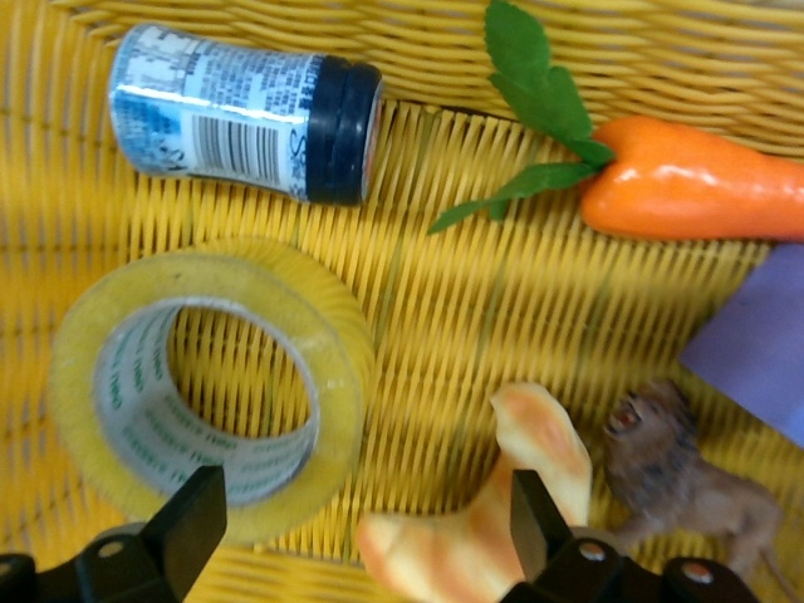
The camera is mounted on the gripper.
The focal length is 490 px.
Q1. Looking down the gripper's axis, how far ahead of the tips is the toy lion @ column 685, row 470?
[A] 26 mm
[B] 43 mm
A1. A

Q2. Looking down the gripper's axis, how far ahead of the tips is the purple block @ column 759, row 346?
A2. 13 mm

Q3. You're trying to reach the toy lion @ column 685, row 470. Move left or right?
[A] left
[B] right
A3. B

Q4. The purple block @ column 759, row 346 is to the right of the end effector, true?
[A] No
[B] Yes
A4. B

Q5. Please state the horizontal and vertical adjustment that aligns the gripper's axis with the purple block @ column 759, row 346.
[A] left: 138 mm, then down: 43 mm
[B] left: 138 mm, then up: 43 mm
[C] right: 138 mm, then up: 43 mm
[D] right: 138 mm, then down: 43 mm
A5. C

